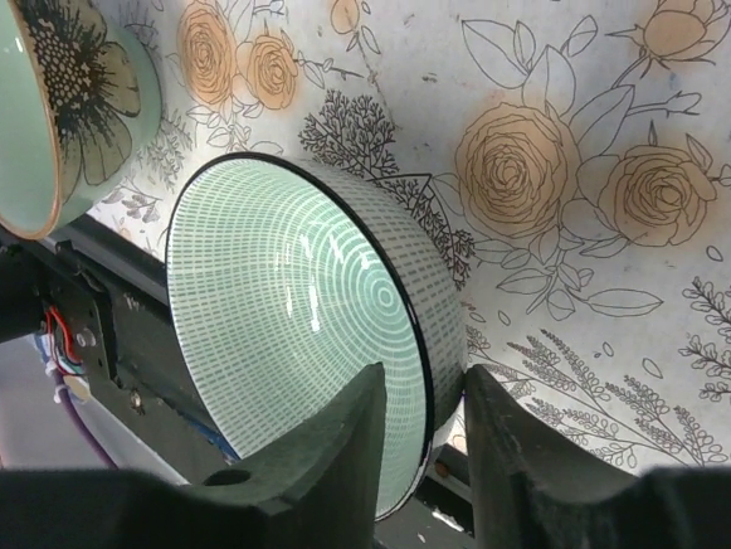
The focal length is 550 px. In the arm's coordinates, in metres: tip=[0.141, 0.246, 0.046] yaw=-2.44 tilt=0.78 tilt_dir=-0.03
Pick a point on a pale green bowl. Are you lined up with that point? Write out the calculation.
Pale green bowl: pixel (42, 81)
Where the gripper would land, going straight down: (499, 325)
Offset right in the image ≈ -0.142 m
Offset up in the image ≈ 0.077 m
Image right, in the arm's axes = (cos(yaw), sin(yaw)) = (cos(-2.44), sin(-2.44)) = (-0.764, -0.645)
Image up, in the arm's axes = (-sin(yaw), cos(yaw)) = (0.645, -0.764)
Move = offset right × image right + offset up × image up = -0.142 × (-0.764, -0.645) + 0.077 × (0.645, -0.764) = (0.158, 0.033) m
Target = tip + move = (0.141, 0.246) + (0.158, 0.033) = (0.299, 0.279) m
Length of the move = √(0.158² + 0.033²) = 0.161 m
Lined up (within 0.02 m)? 0.161 ≥ 0.02, so no
